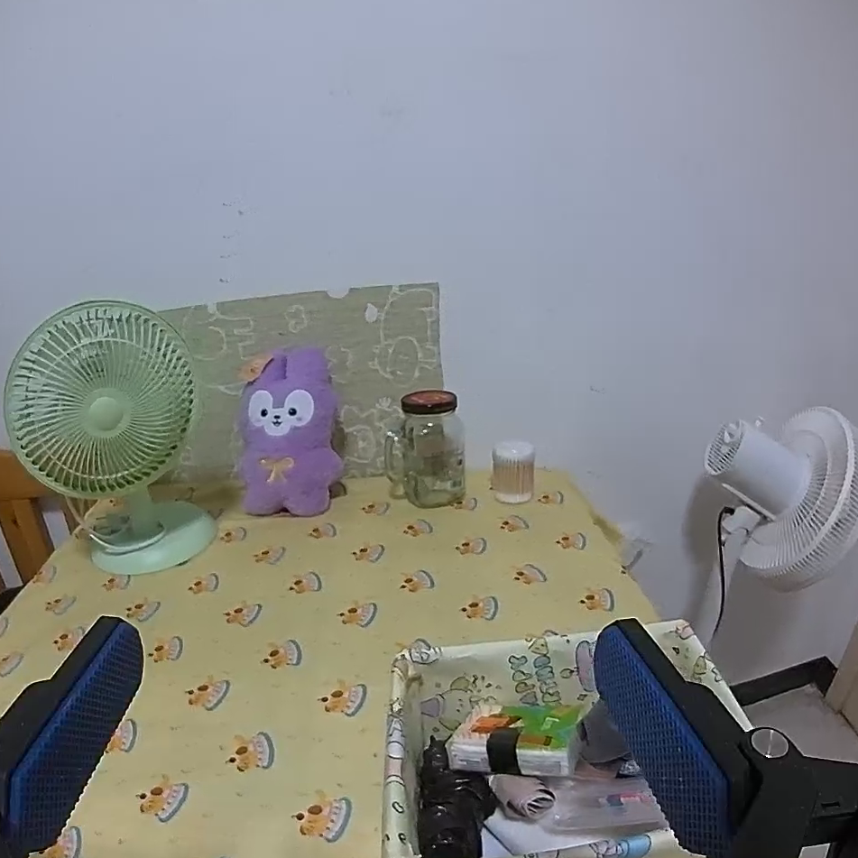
depth check: the purple plush rabbit vs the green desk fan located at (110, 423), which is farther
=> The purple plush rabbit
Give me the width of the purple plush rabbit, please.
=> 12.5 centimetres
For my depth test, please say which of the soft fabric basket and the small swab container is the farther object.
=> The small swab container
Please, the length of the purple plush rabbit?
=> 22.3 centimetres
How far does the camera sit from the white floor fan located at (796, 495)?
=> 62.2 centimetres
